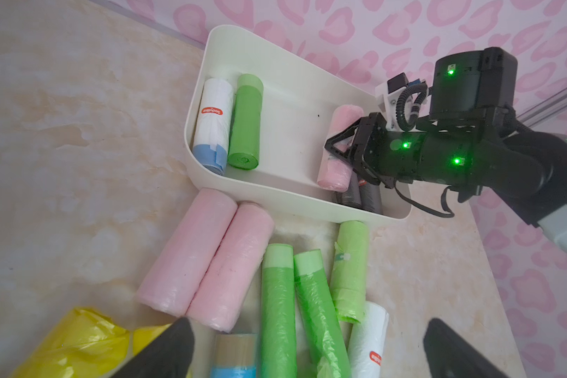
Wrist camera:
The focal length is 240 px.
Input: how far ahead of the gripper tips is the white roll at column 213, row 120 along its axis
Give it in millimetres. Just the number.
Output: 261
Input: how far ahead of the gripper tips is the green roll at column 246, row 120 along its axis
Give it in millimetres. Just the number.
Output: 292
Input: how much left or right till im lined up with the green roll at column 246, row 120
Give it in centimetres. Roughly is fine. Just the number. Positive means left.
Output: 9
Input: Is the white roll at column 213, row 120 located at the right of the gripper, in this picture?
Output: No.
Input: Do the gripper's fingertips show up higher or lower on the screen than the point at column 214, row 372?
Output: Higher.
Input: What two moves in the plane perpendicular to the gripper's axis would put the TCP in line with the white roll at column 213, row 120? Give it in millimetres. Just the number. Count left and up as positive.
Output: (125, 30)
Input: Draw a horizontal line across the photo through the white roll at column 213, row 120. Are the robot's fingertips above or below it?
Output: Below.
